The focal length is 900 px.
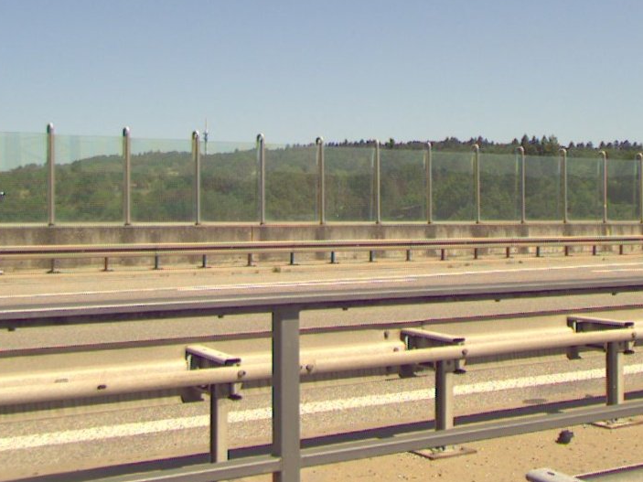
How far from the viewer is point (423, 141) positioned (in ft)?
95.2

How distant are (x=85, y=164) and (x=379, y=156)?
105 feet

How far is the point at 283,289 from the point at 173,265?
23.0 ft

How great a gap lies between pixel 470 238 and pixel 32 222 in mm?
13239

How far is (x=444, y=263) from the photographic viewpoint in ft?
79.8

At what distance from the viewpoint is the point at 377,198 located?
27937 millimetres

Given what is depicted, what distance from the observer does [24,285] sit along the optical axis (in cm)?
1759

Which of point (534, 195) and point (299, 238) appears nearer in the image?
point (299, 238)

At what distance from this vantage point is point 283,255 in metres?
25.7

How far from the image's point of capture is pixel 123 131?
941 inches

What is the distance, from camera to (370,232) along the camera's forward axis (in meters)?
26.4

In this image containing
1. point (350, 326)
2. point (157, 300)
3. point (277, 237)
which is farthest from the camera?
point (277, 237)

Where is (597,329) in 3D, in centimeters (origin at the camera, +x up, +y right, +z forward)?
(-51, 165, 544)

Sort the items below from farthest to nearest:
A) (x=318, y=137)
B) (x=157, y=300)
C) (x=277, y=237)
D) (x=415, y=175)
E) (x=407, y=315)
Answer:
(x=415, y=175), (x=318, y=137), (x=277, y=237), (x=157, y=300), (x=407, y=315)

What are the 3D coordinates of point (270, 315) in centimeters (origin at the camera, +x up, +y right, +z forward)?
(-96, -69, 1215)

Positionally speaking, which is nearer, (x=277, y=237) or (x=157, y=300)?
(x=157, y=300)

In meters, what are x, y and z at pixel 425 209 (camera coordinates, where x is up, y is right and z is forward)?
(0.97, 3.35, 28.96)

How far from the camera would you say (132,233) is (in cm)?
2386

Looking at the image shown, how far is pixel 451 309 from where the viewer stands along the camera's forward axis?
505 inches

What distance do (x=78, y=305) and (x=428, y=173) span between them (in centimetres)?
1711

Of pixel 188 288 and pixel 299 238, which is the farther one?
pixel 299 238

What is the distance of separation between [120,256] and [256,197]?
14.8ft

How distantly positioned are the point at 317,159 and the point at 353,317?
50.7 feet
